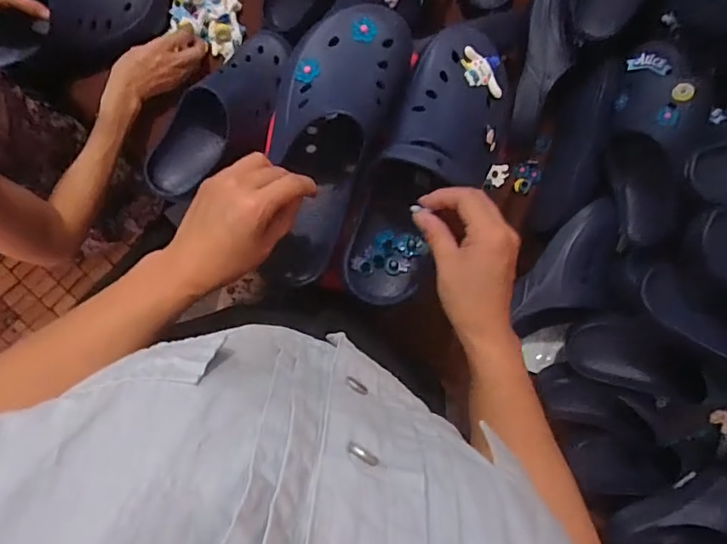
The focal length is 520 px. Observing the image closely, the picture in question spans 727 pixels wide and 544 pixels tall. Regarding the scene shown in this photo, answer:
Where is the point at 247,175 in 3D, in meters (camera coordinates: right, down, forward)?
(-0.093, -0.077, 0.414)

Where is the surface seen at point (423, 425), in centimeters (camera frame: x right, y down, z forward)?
(3.3, 8.4, 28.4)

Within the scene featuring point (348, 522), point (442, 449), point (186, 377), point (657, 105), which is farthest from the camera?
point (657, 105)

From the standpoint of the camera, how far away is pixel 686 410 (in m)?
0.71

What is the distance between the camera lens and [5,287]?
0.91 metres

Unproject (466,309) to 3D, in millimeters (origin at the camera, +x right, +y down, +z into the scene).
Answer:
(82, 30, 411)

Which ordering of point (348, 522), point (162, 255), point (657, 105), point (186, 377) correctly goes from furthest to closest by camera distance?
point (657, 105) → point (162, 255) → point (186, 377) → point (348, 522)

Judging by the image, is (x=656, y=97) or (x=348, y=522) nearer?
(x=348, y=522)

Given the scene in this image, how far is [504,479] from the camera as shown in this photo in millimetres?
255

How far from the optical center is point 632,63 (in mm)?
731

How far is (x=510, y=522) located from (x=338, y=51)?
445 millimetres

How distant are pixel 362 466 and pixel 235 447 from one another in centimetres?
5.4

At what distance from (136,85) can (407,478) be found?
692 mm

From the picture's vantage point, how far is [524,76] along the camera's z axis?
0.78 meters

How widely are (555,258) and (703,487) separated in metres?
0.42

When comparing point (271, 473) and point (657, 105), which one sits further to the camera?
point (657, 105)

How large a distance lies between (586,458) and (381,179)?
61.8 centimetres

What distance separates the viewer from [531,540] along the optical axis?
0.23m

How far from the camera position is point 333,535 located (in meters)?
0.19

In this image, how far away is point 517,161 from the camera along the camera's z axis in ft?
2.83

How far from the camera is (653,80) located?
0.70 metres

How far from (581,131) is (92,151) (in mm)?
693

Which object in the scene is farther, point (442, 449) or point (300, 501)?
point (442, 449)
